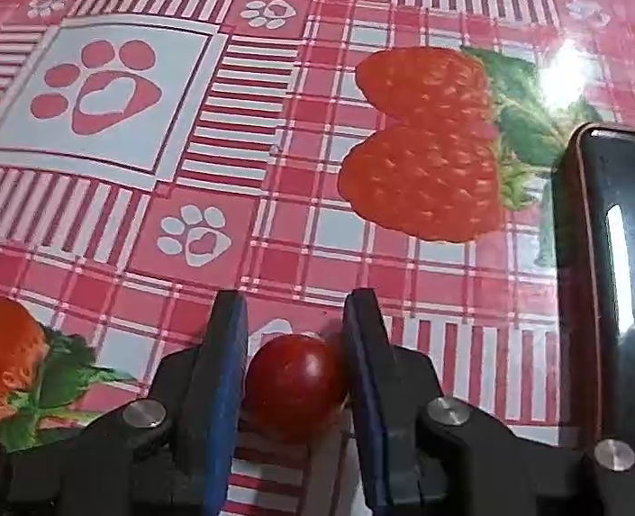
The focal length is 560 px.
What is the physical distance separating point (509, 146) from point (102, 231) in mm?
122

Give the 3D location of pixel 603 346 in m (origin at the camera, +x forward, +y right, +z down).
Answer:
(0.121, 0.069, 0.024)

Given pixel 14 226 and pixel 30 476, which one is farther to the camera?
pixel 14 226

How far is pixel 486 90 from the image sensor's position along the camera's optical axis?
0.558 feet

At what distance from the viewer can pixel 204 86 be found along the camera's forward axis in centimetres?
17.0

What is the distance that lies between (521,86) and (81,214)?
0.477ft

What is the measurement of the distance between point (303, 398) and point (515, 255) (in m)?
0.071

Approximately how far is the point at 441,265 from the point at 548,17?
4.80 inches

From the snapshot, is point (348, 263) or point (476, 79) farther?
point (476, 79)

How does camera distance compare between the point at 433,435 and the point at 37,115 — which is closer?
the point at 433,435

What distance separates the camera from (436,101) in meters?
0.168

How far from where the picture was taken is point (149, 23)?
0.606 ft

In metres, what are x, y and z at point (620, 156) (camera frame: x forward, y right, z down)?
(0.144, 0.089, -0.027)

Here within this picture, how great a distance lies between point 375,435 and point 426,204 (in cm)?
8.4

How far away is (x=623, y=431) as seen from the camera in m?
0.110

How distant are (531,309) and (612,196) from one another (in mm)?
40

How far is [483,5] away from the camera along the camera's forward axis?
0.193 meters

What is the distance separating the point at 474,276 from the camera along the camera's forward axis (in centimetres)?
14.0

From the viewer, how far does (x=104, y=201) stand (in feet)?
0.488

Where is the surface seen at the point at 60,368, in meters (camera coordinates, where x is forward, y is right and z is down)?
(0.126, -0.063, 0.029)

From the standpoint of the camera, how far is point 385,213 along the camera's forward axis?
0.149 meters

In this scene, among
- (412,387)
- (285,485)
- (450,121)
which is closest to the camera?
(412,387)

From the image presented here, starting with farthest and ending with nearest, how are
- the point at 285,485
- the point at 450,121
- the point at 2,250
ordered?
the point at 450,121 → the point at 2,250 → the point at 285,485
